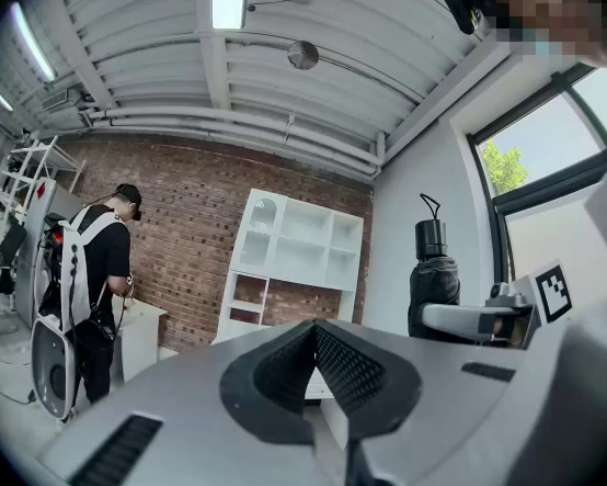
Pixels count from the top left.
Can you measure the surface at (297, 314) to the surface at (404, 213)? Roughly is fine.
1.3 m
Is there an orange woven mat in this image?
nope
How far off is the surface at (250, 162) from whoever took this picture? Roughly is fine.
1.6 m
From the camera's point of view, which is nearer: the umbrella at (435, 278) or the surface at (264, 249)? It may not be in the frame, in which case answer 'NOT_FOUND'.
the umbrella at (435, 278)
